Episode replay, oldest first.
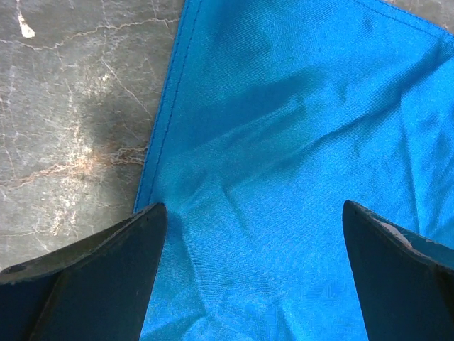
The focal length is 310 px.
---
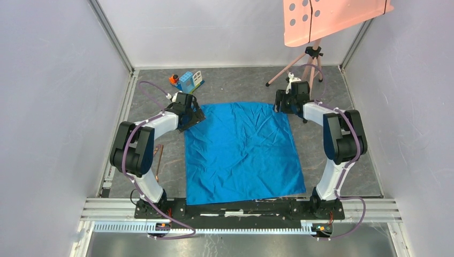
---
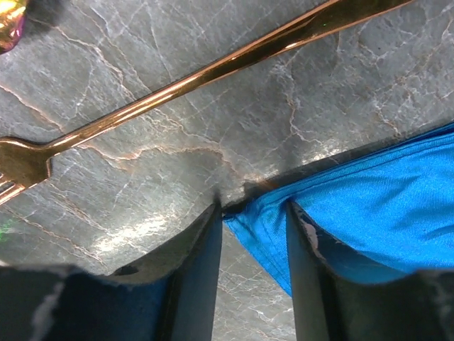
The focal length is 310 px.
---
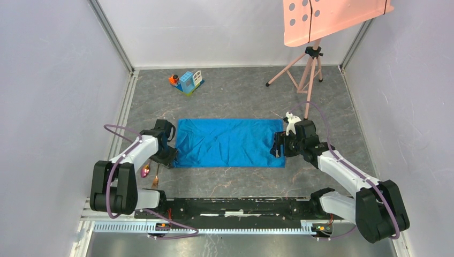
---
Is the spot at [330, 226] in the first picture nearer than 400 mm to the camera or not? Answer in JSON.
{"answer": true}
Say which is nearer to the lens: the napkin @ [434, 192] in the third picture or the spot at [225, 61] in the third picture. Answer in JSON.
{"answer": "spot at [225, 61] in the third picture"}
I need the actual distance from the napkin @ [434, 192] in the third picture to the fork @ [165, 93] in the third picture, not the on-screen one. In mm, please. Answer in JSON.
{"answer_mm": 127}
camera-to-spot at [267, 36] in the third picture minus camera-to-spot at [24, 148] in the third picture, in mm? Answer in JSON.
{"answer_mm": -34}
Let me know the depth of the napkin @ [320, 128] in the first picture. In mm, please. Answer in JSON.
{"answer_mm": 157}
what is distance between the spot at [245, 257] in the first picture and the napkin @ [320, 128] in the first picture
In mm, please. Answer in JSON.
{"answer_mm": 84}
